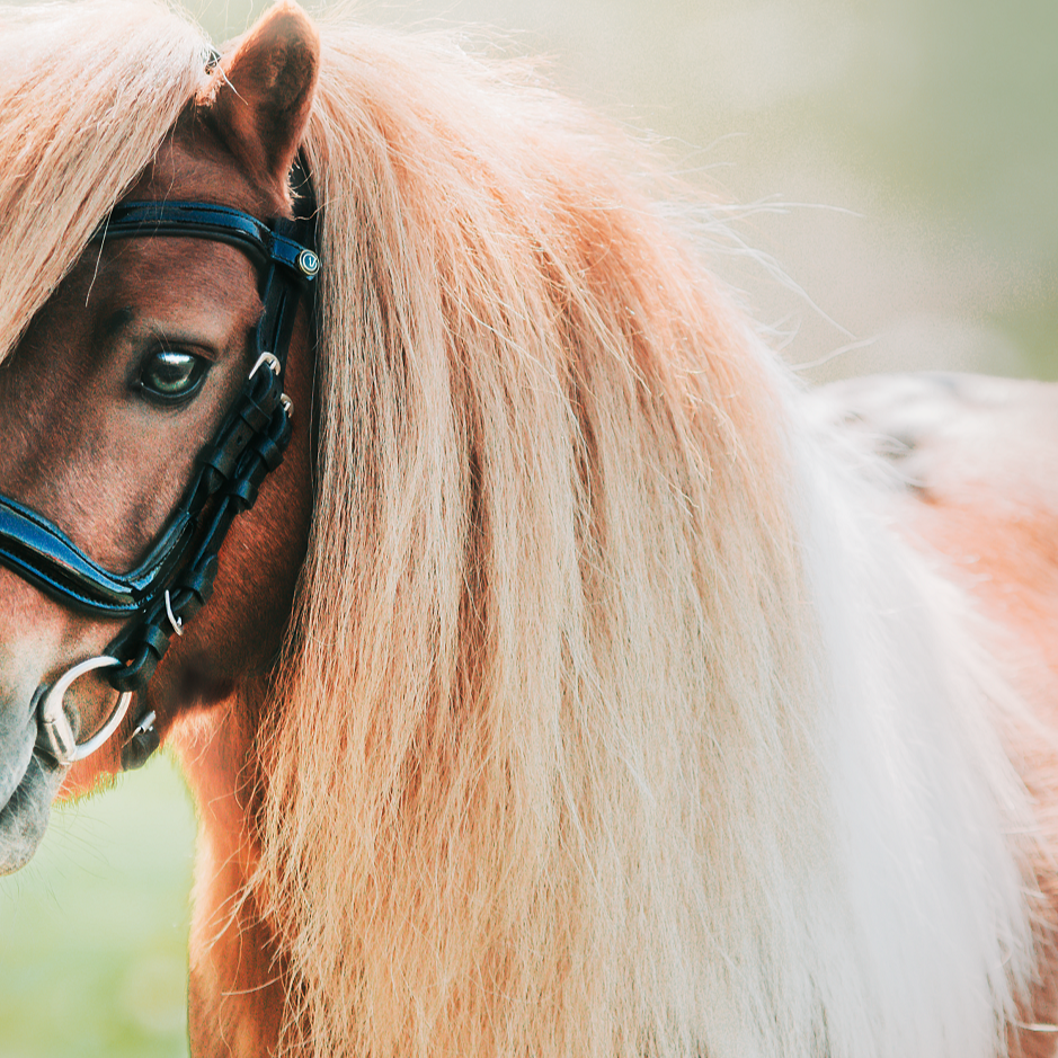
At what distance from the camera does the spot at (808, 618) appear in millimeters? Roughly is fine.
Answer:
684 millimetres.
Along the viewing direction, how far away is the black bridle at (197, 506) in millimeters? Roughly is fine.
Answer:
651 millimetres.
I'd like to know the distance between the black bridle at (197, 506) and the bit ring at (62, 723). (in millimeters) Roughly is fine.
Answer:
119 millimetres.
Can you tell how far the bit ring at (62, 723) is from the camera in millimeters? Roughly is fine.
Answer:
633 millimetres.
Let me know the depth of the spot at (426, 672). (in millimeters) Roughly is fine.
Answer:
658 millimetres.
